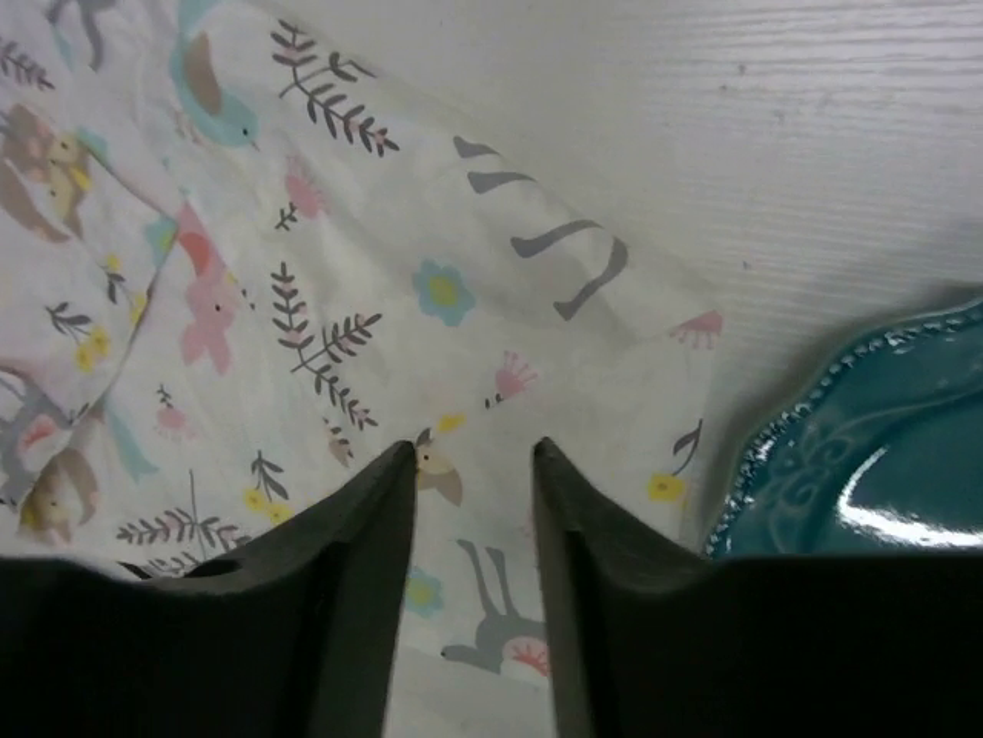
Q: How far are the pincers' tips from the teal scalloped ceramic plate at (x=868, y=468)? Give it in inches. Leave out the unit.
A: 5.2
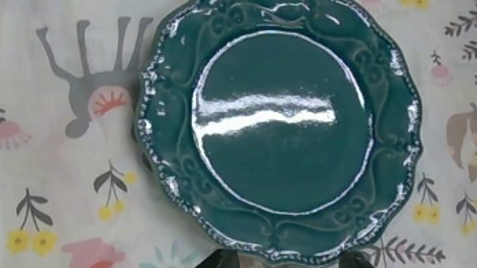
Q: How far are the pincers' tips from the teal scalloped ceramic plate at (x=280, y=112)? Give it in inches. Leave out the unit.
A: 9.5
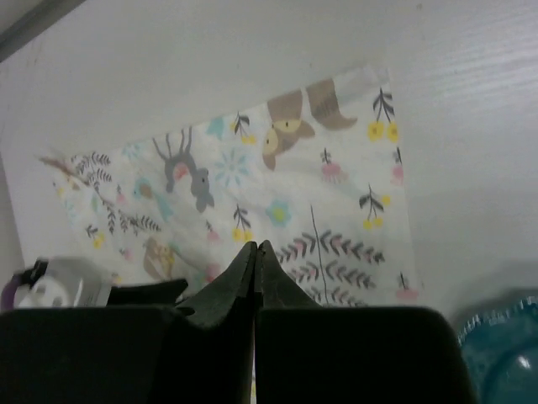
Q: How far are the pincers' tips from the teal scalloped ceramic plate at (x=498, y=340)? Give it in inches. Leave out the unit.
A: 7.2
